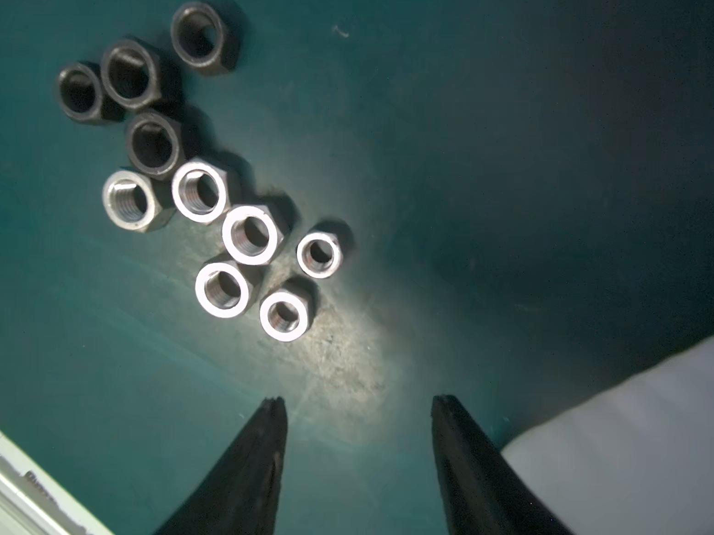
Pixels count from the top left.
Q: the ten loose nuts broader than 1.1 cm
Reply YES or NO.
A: YES
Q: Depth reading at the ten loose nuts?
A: Close to 12.6 cm.
